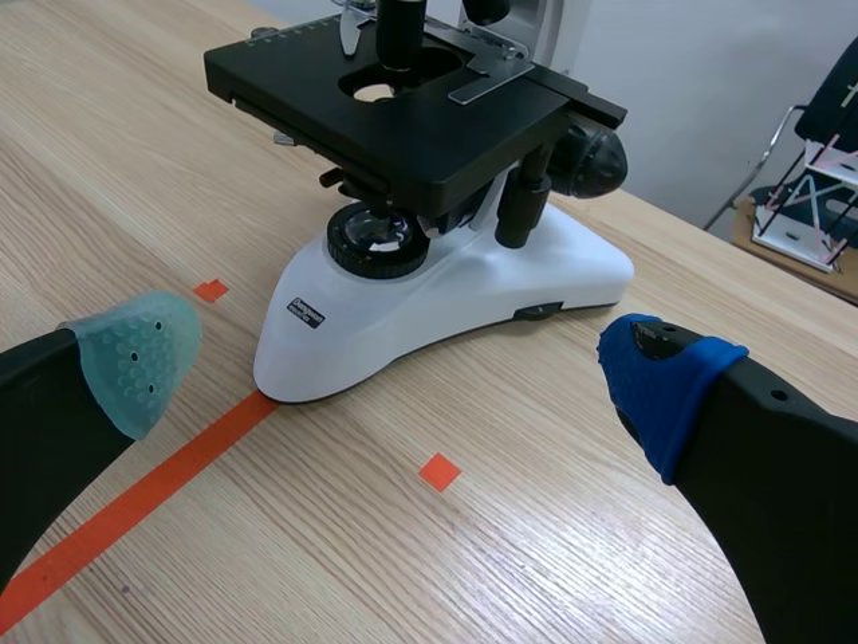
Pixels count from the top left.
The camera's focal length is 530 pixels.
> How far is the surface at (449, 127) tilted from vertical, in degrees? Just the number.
90
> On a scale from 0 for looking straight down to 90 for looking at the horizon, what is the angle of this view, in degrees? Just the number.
41
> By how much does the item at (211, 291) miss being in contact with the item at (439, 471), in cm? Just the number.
20
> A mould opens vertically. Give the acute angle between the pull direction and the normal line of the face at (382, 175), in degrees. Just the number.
83
